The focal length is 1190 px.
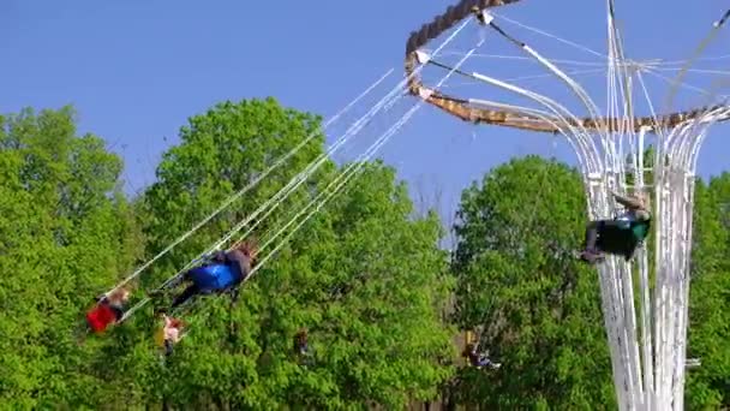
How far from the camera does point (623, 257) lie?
2134 centimetres

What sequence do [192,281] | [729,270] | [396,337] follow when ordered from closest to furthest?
[192,281] < [396,337] < [729,270]

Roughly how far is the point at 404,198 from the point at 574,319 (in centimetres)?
781

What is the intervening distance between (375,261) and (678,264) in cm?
1922

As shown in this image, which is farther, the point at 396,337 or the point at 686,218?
the point at 396,337

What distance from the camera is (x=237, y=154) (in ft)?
133

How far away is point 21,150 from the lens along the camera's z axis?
49.1 metres

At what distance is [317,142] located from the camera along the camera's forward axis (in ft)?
137

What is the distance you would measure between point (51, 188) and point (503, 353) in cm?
1921

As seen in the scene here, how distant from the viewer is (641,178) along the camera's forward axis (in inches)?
880

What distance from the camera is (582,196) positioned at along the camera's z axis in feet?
157

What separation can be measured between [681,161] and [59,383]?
2525 cm

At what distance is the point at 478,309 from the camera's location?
155 ft

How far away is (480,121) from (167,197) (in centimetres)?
1789

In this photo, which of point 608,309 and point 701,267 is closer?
point 608,309

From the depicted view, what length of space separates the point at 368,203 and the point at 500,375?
9.99 metres

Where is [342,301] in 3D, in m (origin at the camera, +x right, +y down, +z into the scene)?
(-0.75, 3.24, 40.53)

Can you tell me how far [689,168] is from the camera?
73.4 feet

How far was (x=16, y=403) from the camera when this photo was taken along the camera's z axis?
38000 mm

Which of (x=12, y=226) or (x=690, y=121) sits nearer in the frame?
(x=690, y=121)

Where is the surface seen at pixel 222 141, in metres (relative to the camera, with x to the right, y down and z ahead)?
(-4.90, -2.21, 41.06)

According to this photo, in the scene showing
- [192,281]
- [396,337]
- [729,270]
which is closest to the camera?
[192,281]

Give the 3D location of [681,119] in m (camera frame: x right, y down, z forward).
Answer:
(6.32, -1.71, 23.83)
